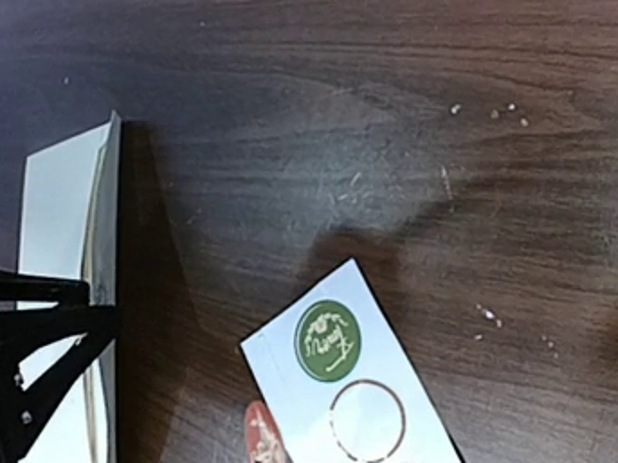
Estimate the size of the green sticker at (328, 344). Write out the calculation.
Actual span ≈ 3.2 cm
Edges: (328, 301), (328, 381)
Span in pixels = 381 − 301 = 80 px
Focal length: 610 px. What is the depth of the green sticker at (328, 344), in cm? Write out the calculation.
Distance = focal length × actual span / span in pixels = 610 × 3.2 / 80 = 24.4 cm
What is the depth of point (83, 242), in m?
0.350
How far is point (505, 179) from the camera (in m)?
0.199
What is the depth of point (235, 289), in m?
0.269
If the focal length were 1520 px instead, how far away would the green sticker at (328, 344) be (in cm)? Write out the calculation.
Distance = focal length × actual span / span in pixels = 1520 × 3.2 / 80 = 60.8 cm
